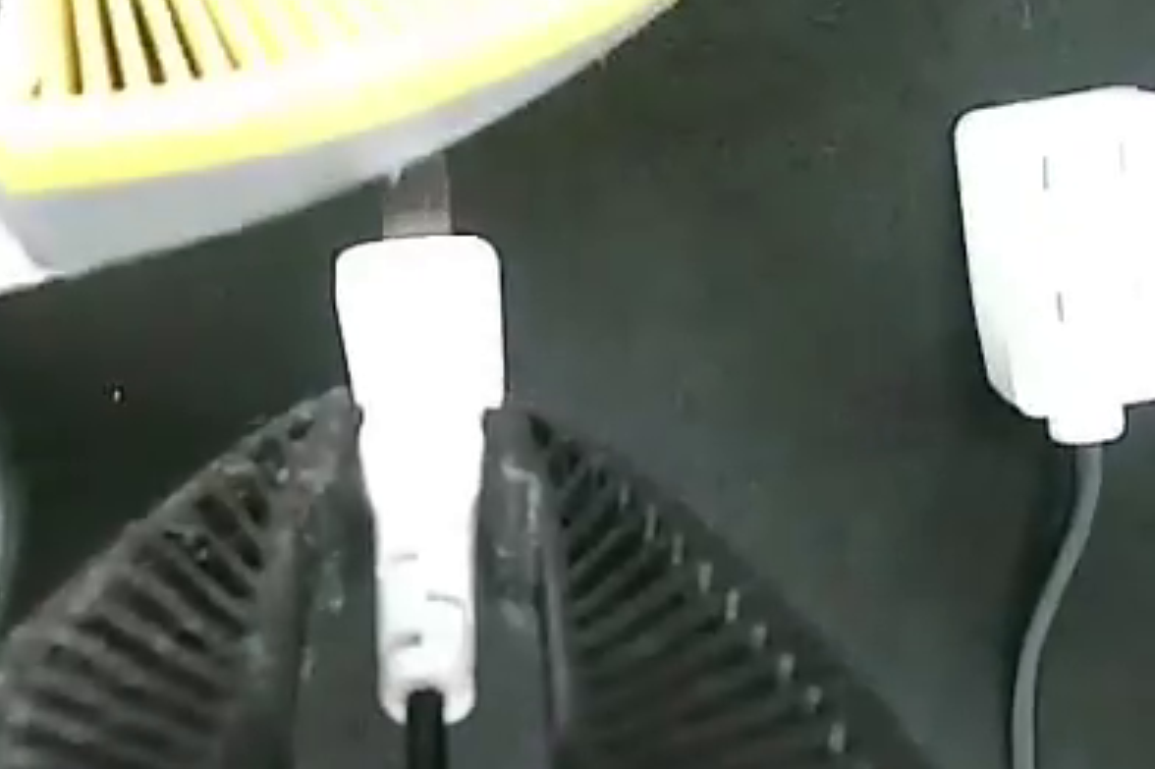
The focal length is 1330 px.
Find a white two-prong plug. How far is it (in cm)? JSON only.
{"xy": [419, 352], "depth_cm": 12.9}
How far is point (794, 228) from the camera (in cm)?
23.4
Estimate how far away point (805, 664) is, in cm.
9.5
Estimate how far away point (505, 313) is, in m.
0.238
